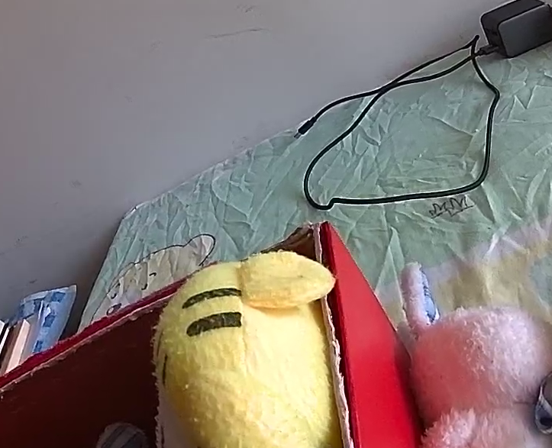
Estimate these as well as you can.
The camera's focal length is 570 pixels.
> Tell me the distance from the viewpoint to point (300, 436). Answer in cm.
Roughly 12.6 cm.
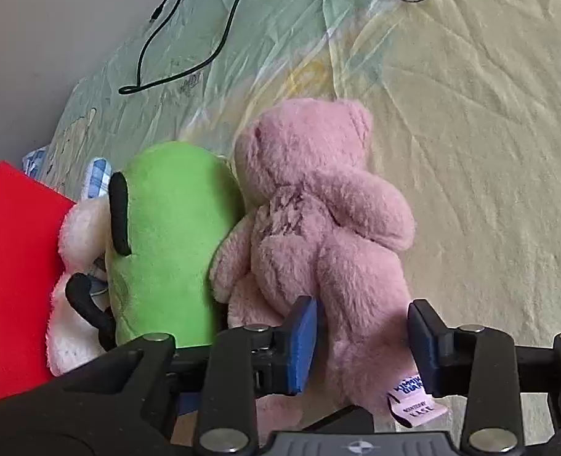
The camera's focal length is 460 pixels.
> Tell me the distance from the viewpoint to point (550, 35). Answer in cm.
Roughly 18.6 cm.
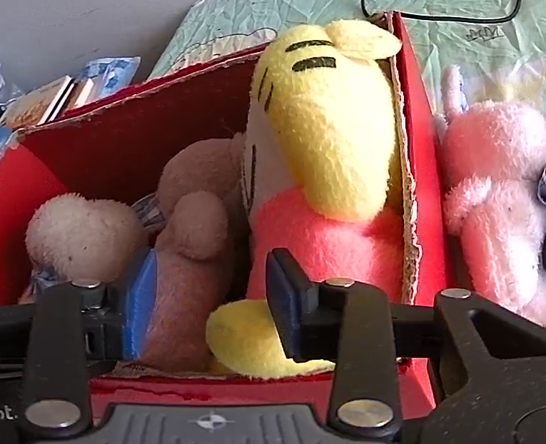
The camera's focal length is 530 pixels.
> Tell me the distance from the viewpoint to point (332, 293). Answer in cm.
Roughly 10.4 cm.
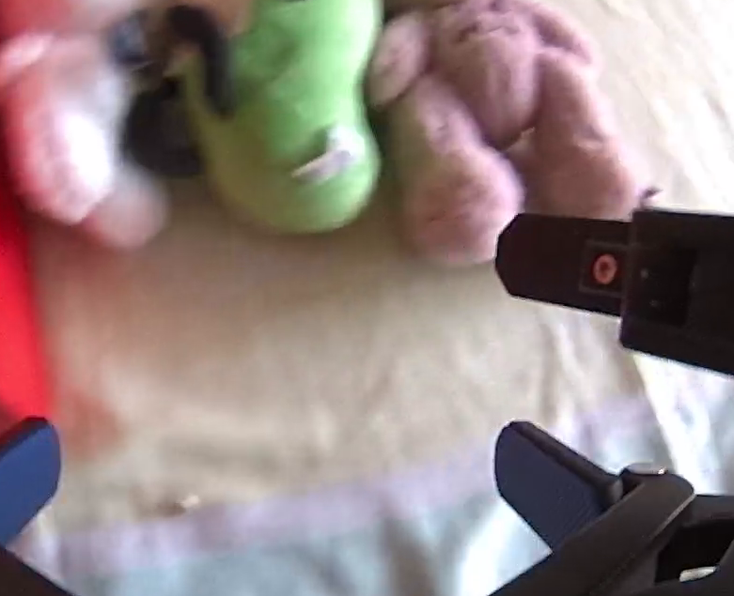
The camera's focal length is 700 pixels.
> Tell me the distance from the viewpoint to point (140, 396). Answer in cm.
Roughly 22.7 cm.
